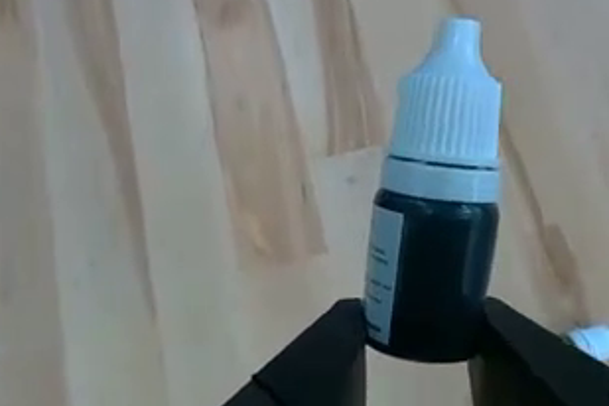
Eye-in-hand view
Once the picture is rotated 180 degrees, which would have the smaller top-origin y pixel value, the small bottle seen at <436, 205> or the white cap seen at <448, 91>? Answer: the small bottle
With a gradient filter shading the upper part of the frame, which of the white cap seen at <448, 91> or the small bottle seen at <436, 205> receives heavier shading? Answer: the white cap
